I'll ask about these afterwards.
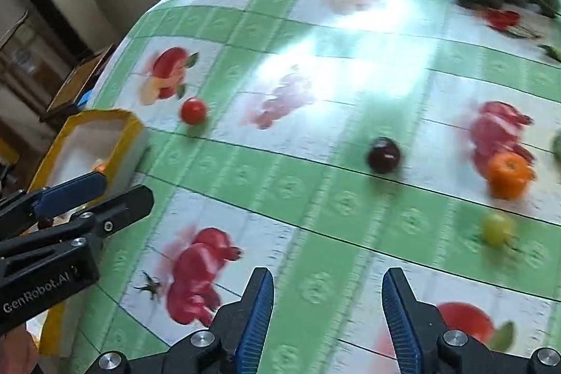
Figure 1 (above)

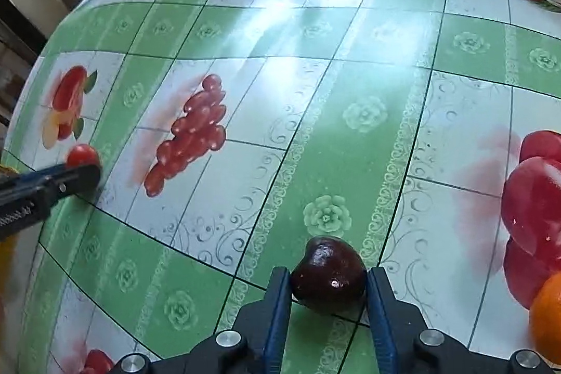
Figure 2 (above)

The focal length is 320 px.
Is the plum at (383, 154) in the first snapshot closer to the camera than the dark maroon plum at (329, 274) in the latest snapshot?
no
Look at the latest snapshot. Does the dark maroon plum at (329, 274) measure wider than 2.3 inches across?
no
